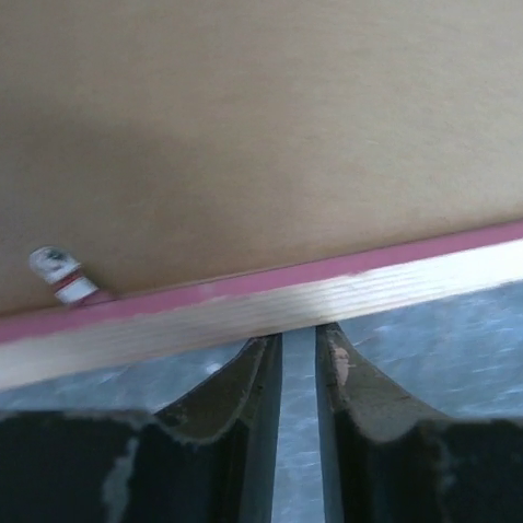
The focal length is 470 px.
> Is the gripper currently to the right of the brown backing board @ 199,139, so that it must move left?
yes
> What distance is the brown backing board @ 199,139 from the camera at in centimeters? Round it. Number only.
11
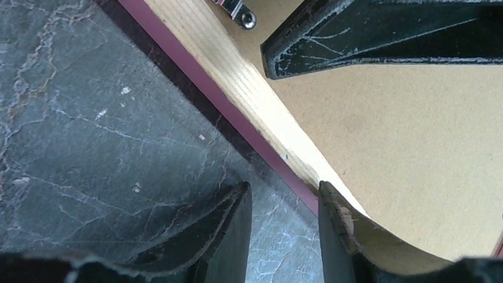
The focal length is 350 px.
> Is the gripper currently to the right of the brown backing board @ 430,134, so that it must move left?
no
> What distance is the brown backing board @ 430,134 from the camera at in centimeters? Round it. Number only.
22
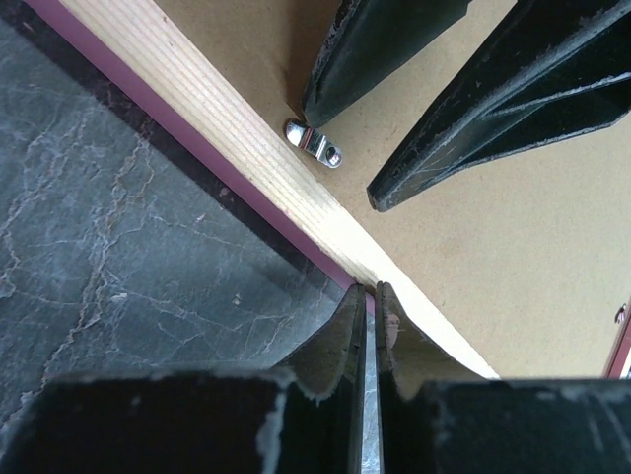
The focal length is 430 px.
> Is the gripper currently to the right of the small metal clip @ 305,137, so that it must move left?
yes
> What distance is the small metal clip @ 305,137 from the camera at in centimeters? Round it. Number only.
13
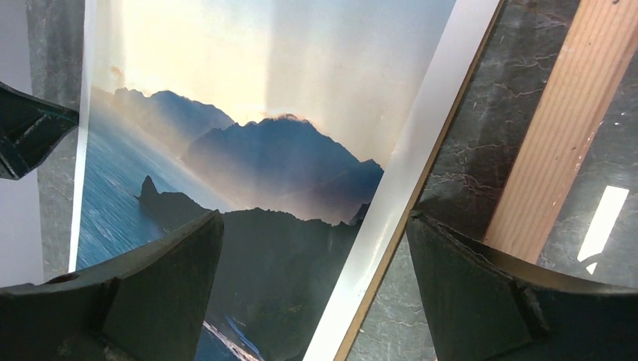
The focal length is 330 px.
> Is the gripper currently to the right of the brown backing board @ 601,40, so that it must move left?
no
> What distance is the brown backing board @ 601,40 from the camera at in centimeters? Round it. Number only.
11
